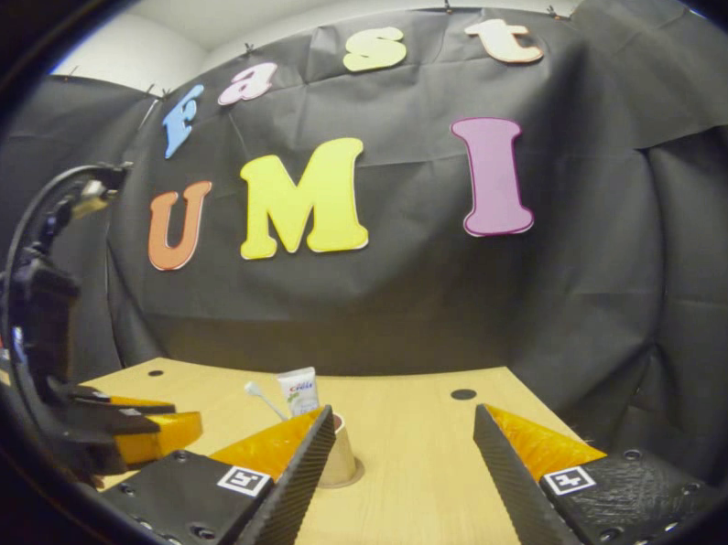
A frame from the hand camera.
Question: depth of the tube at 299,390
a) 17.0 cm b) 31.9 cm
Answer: b) 31.9 cm

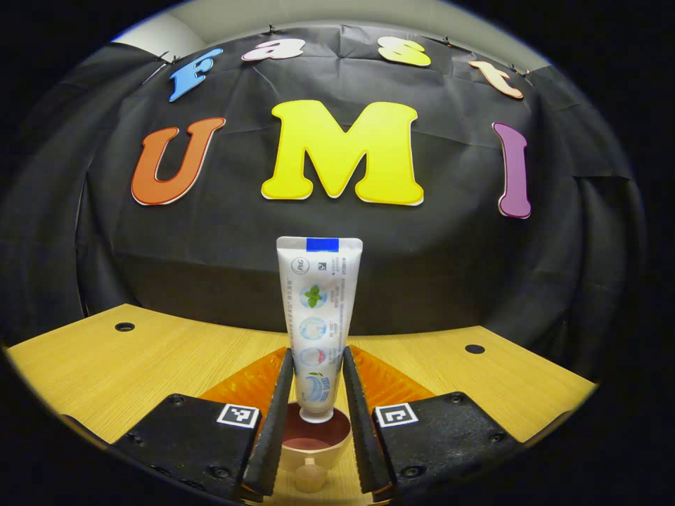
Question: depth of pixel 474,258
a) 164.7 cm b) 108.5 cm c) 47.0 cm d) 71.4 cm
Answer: c) 47.0 cm

